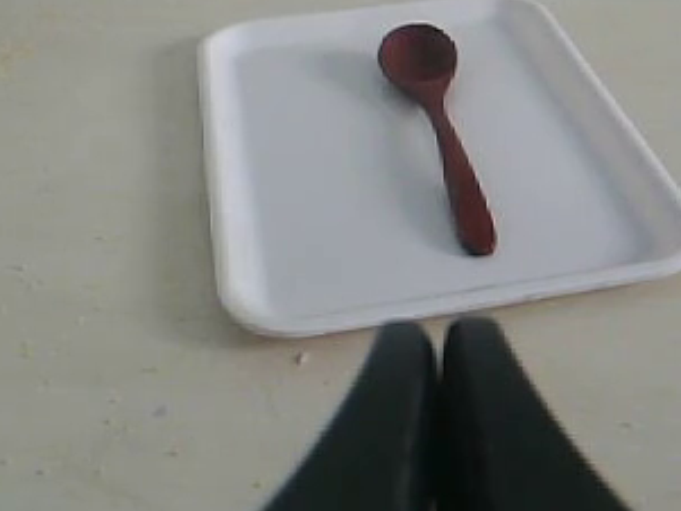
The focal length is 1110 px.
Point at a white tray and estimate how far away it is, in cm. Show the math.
Position in the image: (326, 193)
Opposite edges: (209, 188), (635, 131)
Apparent span = sqrt((635 - 209)^2 + (188 - 131)^2) = 430 px
Real span: about 19.6 cm
Depth = focal length * real span / apparent span = 1110 * 19.6 / 430 = 50.6 cm
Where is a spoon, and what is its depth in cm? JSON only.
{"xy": [417, 53], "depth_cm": 57.8}
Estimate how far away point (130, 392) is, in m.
0.395
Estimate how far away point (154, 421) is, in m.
0.382
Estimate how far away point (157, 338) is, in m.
0.419
